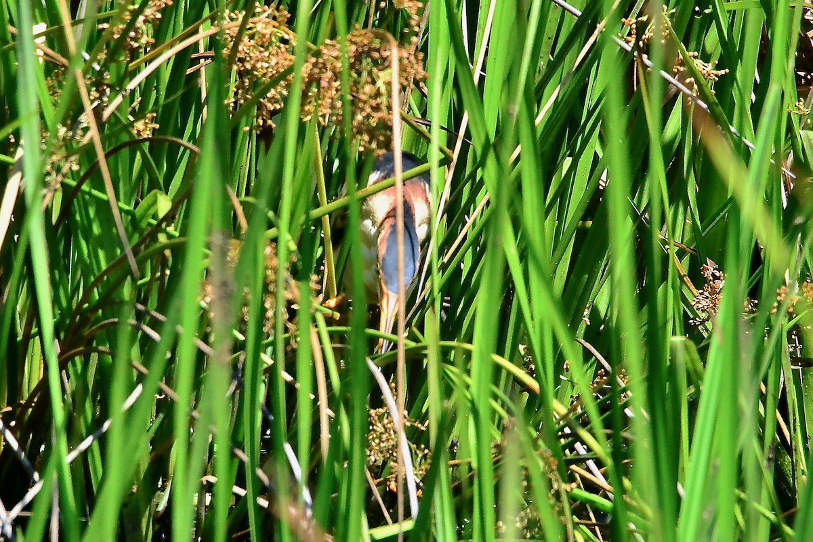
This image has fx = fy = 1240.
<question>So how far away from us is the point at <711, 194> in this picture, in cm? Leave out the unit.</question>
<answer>78.3</answer>
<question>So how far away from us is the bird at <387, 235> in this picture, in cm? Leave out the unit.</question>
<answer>86.1</answer>
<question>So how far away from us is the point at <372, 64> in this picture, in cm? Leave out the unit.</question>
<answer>53.8</answer>
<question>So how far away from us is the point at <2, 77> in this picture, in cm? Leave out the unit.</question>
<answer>60.5</answer>
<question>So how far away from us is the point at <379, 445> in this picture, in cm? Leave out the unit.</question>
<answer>59.1</answer>
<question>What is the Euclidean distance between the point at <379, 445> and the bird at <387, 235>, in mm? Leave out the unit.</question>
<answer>290</answer>
